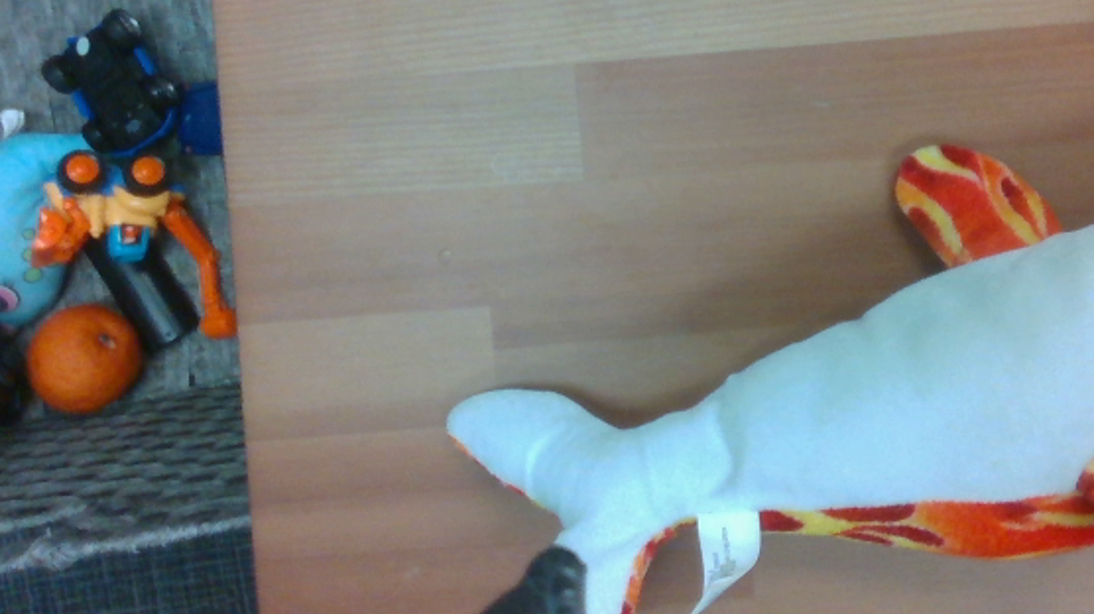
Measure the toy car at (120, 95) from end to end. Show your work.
Actual size ≈ 8.8 cm
Edges: (81, 36), (152, 142)
Size in pixels = √((152 − 81)² + (142 − 36)²) = 128 px
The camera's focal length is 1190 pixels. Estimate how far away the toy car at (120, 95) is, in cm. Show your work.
Depth = focal length × actual size / size in pixels = 1190 × 8.8 / 128 = 81.8 cm
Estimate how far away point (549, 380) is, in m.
0.434
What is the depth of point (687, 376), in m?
0.433
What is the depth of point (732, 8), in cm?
43.3
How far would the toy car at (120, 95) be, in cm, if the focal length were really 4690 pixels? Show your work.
Depth = focal length × actual size / size in pixels = 4690 × 8.8 / 128 = 322.4 cm
